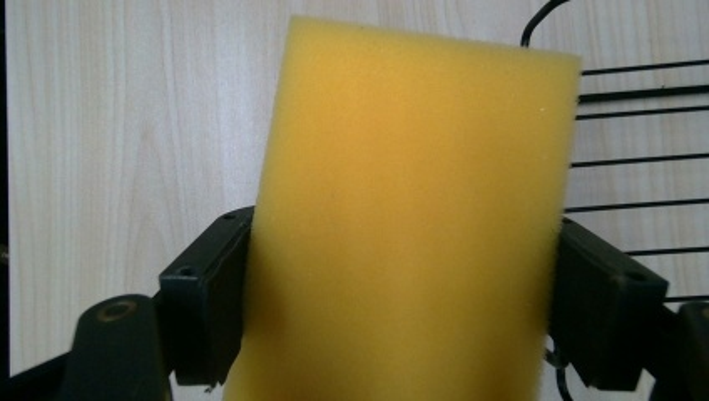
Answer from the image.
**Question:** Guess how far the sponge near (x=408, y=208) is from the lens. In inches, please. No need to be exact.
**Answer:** It's 3 inches away.

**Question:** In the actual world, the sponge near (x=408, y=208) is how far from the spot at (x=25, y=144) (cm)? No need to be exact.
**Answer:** ~21 centimetres

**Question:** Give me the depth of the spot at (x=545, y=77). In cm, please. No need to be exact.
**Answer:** About 8 centimetres.

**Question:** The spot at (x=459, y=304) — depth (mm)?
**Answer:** I'd estimate 75 millimetres.

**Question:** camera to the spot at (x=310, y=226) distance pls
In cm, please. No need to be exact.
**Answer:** I'd estimate 8 centimetres.

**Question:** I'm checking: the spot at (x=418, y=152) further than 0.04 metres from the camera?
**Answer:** yes

